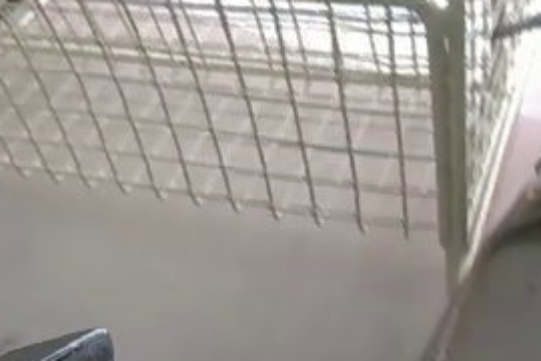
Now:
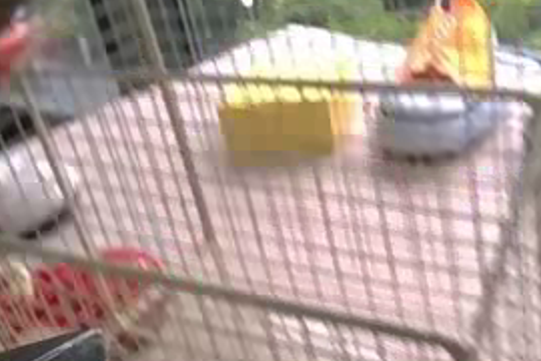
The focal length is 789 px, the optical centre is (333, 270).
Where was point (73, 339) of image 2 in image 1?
on the gripper
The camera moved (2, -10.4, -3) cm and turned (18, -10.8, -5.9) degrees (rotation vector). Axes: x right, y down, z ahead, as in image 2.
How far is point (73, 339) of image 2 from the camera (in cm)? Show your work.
Same point in image 1: it moves with the camera, so can't triangulate
Depth ≈ 9.9 cm
